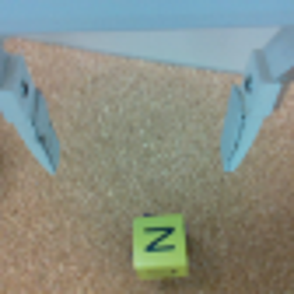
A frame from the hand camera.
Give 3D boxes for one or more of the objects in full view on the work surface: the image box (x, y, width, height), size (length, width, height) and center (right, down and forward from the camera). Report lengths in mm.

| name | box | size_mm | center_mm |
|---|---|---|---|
| yellow-green letter cube | [133, 214, 56, 66] | [36, 36, 68] | [12, 81, 279] |

